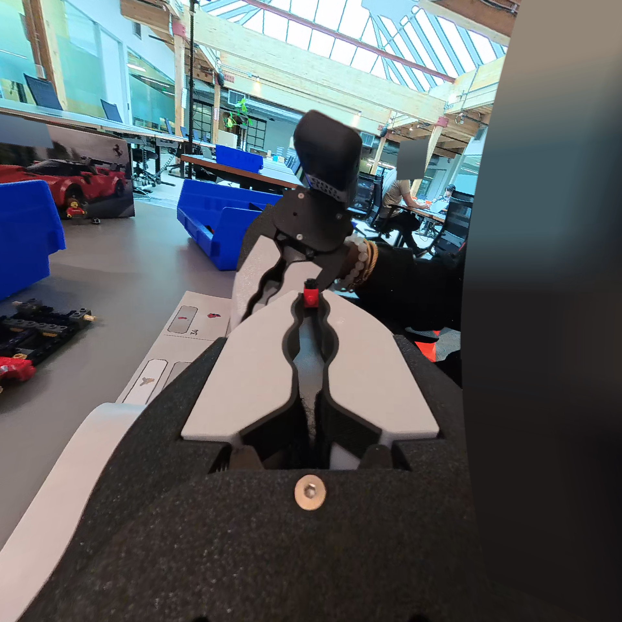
What's the 3D distance the spot at pixel (42, 286) to the spot at pixel (450, 402), in centimeters? Round it. Reply in plain English. A string stretched from the spot at pixel (42, 286) to the spot at pixel (450, 402) would measure 40 centimeters.
So how far away from us is the spot at pixel (201, 505) in this picture, in centimeters? Round it. Reply in plain English. The spot at pixel (201, 505) sits 5 centimeters from the camera.
Quick one: how much further out is the spot at pixel (241, 10) than the spot at pixel (207, 251), in centimeters? Round it. Reply in plain English. Relative to the camera, the spot at pixel (241, 10) is deeper than the spot at pixel (207, 251) by 442 centimeters.
Tell me the distance from the viewpoint to the spot at pixel (450, 402). Report lengths in centimeters. Round it. Reply in plain English. Judging by eye, the spot at pixel (450, 402) is 7 centimeters from the camera.
Depth check: which is nearer the camera, the spot at pixel (431, 12) or the spot at pixel (241, 269)? Reply in plain English. Comparing the spot at pixel (431, 12) with the spot at pixel (241, 269), the nearer to the camera is the spot at pixel (241, 269).
Report the depth value at the spot at pixel (42, 286). Report lengths in centimeters. Round it. Reply in plain English. The distance between the lens and the spot at pixel (42, 286) is 28 centimeters.
Estimate the true distance between the spot at pixel (207, 251) and the spot at pixel (241, 10). Report lengths in centimeters. Round it. Reply in plain English. The actual distance between the spot at pixel (207, 251) and the spot at pixel (241, 10) is close to 713 centimeters.
